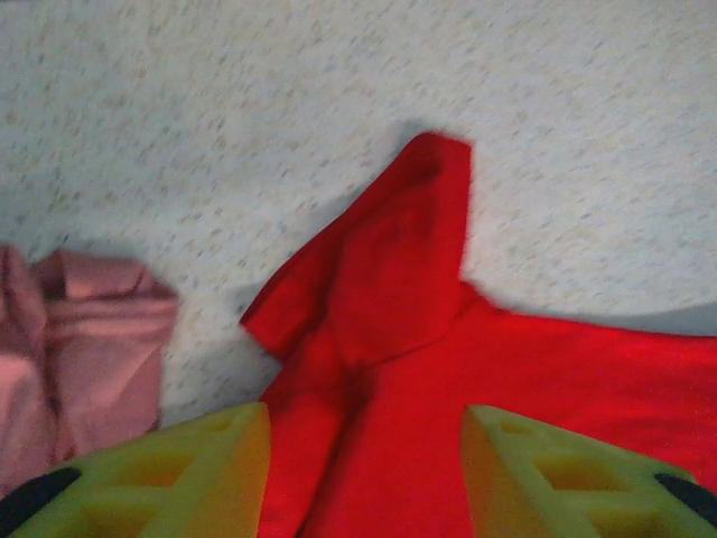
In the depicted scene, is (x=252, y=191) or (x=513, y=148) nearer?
(x=252, y=191)

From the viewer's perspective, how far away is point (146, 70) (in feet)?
0.739

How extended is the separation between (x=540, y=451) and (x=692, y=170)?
309 mm

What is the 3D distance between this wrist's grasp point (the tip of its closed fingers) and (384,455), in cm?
10.5

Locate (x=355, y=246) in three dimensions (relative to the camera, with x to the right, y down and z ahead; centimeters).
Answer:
(-0.1, -1.1, 21.0)

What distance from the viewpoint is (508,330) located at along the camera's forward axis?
0.233m

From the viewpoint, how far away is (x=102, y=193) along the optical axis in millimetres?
210

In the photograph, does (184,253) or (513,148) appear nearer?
(184,253)

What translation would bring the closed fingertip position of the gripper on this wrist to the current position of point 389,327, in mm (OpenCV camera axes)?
(13, -7, 106)

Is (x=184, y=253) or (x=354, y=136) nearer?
(x=184, y=253)

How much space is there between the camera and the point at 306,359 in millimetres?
198

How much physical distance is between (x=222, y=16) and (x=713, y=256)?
33.5cm

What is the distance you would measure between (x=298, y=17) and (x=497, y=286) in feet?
0.628

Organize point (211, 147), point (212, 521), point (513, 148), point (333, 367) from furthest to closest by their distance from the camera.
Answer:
point (513, 148) → point (211, 147) → point (333, 367) → point (212, 521)

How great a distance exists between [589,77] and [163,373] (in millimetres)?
311

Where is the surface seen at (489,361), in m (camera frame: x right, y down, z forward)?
(0.068, 0.048, 0.225)

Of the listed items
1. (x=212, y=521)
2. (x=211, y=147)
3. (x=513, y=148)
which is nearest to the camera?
(x=212, y=521)

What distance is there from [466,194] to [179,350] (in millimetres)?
158

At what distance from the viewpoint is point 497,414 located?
83 millimetres

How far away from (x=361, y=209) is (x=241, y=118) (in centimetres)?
8.0

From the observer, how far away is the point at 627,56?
29.5cm

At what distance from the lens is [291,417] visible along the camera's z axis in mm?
184

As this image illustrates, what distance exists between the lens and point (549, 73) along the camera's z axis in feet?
0.915

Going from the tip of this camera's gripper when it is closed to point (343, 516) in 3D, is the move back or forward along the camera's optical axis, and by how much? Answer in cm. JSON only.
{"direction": "forward", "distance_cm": 8.2}

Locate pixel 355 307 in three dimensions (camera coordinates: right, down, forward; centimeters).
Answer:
(-0.1, 1.8, 20.2)

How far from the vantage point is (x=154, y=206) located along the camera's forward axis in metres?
0.214

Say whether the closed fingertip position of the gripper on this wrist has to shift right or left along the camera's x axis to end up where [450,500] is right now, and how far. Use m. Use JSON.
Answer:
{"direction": "right", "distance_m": 0.041}
